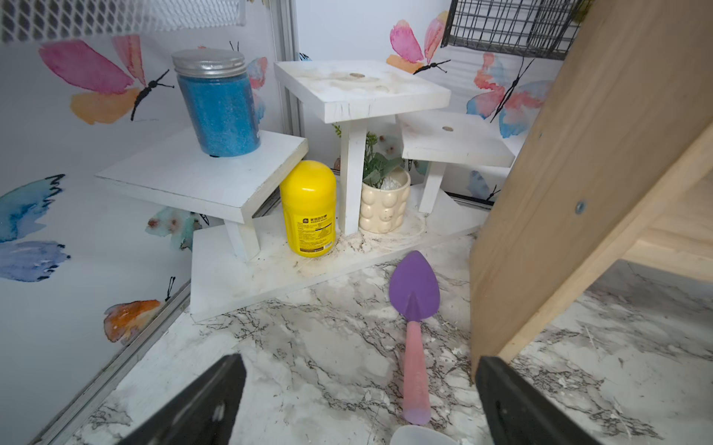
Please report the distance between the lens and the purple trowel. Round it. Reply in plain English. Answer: 14 in from the camera.
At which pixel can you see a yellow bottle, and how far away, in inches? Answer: (308, 208), 12 in
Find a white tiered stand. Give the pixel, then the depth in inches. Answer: (363, 93), 9 in
